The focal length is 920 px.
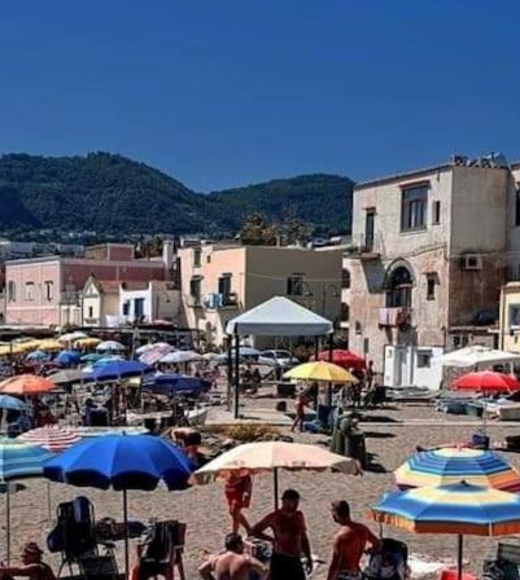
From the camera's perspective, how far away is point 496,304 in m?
44.7

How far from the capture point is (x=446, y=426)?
27417 mm

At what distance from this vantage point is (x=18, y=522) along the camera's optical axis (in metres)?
14.9

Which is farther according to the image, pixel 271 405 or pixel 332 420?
pixel 271 405

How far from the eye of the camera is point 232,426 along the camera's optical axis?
2496 centimetres

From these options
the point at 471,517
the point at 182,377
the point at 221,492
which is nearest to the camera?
the point at 471,517

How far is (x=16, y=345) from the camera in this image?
1866 inches

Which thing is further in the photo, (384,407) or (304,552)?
(384,407)

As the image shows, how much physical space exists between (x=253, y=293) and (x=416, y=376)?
1850 centimetres

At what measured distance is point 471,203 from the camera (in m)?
44.5

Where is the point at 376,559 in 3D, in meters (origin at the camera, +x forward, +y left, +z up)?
(9.58, -1.22, -2.83)

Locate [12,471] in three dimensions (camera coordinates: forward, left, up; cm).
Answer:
(1144, 308, -226)

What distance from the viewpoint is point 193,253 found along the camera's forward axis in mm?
67182

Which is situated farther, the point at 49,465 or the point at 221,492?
the point at 221,492

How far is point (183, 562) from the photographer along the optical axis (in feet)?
39.9

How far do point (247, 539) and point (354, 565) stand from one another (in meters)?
2.62

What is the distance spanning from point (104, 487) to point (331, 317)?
5346 centimetres

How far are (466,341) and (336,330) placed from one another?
16.3m

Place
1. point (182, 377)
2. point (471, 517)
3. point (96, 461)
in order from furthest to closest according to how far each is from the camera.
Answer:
point (182, 377)
point (96, 461)
point (471, 517)

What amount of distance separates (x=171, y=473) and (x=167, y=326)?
5450 centimetres

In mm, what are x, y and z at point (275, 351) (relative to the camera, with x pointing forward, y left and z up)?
(52614, -894, -3532)

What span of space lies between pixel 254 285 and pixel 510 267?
66.7 ft

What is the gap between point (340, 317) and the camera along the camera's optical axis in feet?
201
